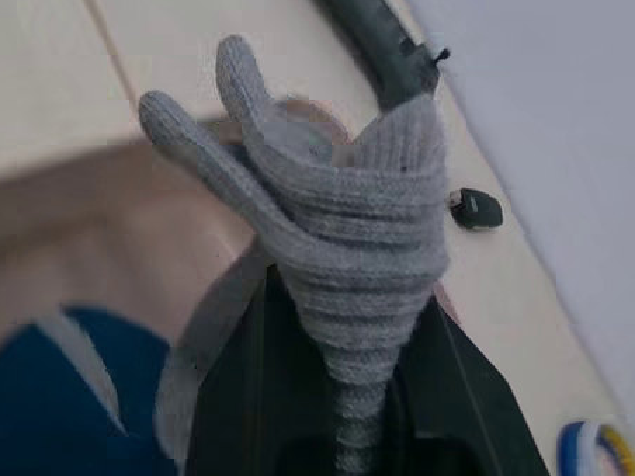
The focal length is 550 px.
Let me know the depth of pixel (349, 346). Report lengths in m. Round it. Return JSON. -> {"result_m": 0.06}
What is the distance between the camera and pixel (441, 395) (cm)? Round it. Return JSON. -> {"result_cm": 6}
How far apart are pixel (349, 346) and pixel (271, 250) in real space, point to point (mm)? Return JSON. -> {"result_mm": 14}
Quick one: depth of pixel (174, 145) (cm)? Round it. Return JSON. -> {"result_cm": 7}
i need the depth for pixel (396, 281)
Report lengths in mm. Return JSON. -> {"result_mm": 62}
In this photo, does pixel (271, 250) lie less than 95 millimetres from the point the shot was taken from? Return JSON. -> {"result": true}
